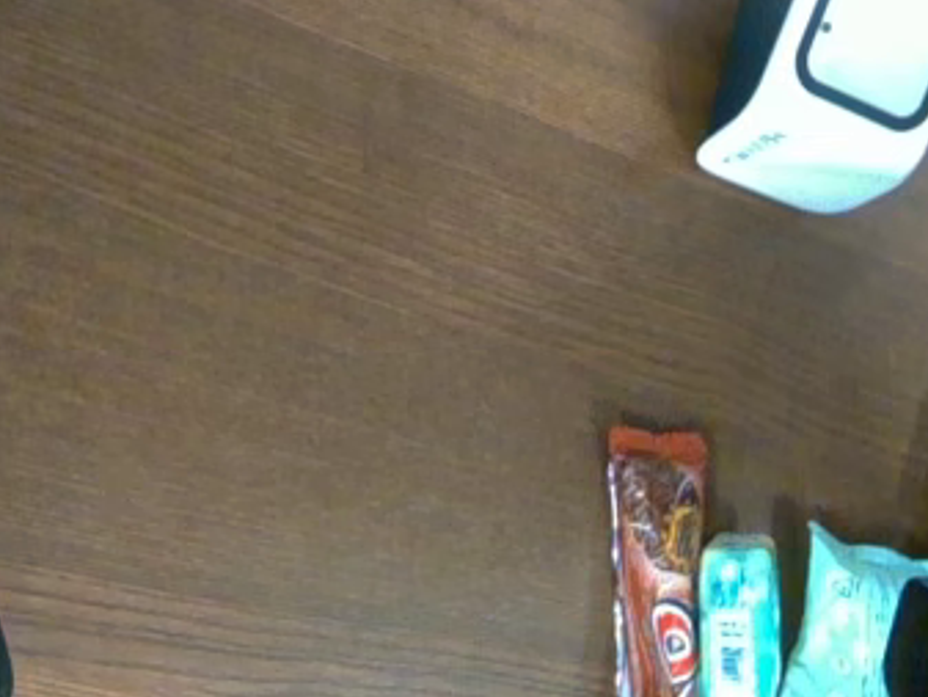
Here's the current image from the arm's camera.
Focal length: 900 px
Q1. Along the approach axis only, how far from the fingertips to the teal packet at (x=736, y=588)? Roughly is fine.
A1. 0.23 meters

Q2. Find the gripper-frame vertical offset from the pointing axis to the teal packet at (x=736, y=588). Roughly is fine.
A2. down 0.20 meters

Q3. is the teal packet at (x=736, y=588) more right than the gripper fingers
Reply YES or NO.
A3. YES

